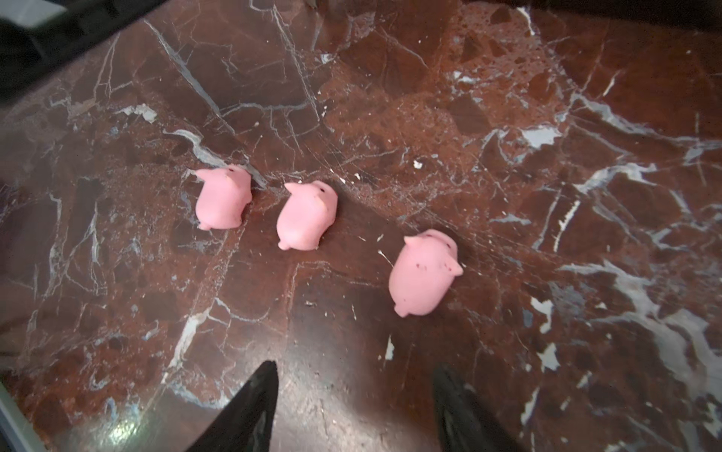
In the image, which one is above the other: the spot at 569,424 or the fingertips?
The fingertips appear above the spot at 569,424 in the image.
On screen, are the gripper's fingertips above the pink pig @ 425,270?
No.
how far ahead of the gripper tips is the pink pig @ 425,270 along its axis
4.8 cm from the fingertips.
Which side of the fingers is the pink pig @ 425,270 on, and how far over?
About 3.7 cm to the right.
